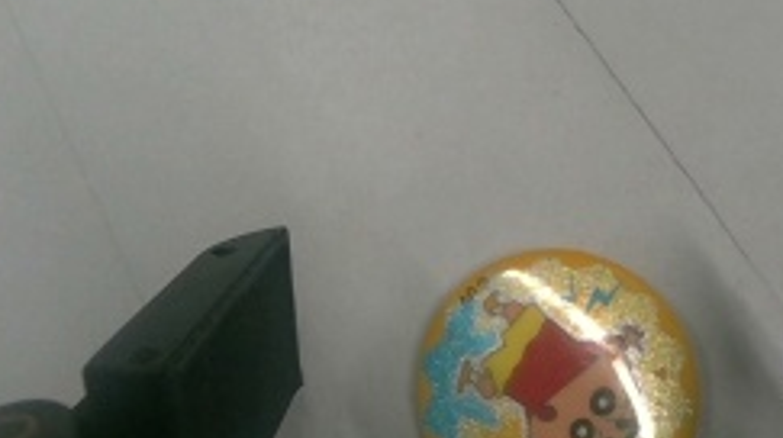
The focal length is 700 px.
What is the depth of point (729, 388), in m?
0.114
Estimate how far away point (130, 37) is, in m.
0.133
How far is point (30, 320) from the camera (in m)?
0.118
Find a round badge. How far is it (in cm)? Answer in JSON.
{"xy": [555, 375], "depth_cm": 10.8}
